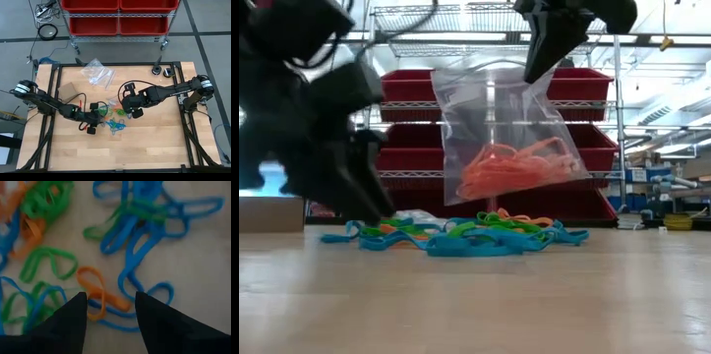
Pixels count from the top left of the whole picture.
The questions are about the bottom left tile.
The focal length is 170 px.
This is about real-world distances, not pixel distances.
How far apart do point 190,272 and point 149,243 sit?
40 millimetres

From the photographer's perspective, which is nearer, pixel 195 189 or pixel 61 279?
pixel 61 279

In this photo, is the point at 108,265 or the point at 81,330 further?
the point at 108,265

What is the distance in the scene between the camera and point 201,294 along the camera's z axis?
0.133m

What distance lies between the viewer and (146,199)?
0.520 feet

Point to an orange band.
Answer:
[99, 297]

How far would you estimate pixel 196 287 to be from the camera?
0.444 ft

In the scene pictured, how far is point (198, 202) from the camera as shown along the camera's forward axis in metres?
0.164

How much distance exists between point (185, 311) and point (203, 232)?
0.069 m

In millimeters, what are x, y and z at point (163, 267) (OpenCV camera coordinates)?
(38, 0, 144)

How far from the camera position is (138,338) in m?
0.125

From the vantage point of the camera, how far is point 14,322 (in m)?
0.138

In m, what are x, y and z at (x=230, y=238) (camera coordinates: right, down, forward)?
(0.091, -0.024, 0.148)

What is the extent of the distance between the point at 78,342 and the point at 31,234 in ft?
0.420

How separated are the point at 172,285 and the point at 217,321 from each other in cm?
3.7

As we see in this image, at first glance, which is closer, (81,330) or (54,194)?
(81,330)

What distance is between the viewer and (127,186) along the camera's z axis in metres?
0.179

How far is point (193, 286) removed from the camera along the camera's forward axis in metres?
0.136
